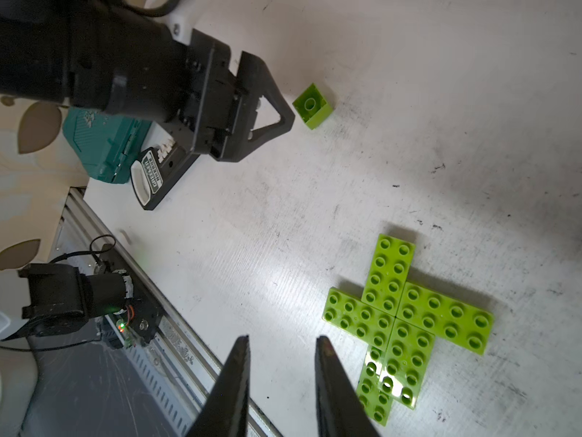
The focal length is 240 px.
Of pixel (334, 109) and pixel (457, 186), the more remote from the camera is pixel (334, 109).
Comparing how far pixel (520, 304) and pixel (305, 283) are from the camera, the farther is pixel (305, 283).
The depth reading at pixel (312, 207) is 0.281 m.
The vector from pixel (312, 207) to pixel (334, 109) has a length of 0.106 m.
